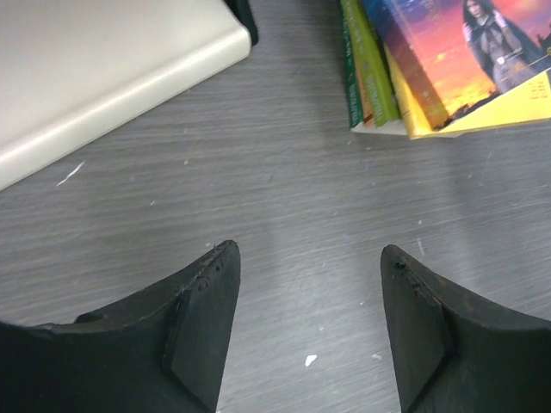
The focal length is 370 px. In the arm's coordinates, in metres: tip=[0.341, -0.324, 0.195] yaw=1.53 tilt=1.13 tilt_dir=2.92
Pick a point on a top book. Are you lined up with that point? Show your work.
Top book: at (471, 46)
Where the gripper would land, going straight down: (235, 274)
Gap right in the image ≈ 0.137 m
Gap up in the image ≈ 0.157 m
Image right, in the arm's axes = (cos(yaw), sin(yaw)) = (cos(1.53), sin(1.53)) = (0.041, 0.999)
Image up, in the arm's axes = (-sin(yaw), cos(yaw)) = (-0.999, 0.041)
Move = gap right * image right + gap up * image up = 0.137 * (0.041, 0.999) + 0.157 * (-0.999, 0.041) = (-0.151, 0.143) m
Target = tip + move = (0.341, -0.324) + (-0.151, 0.143) = (0.190, -0.181) m
Distance to move = sqrt((-0.151)^2 + 0.143^2) = 0.208 m
Lined up (within 0.02 m)? 0.208 >= 0.02, so no
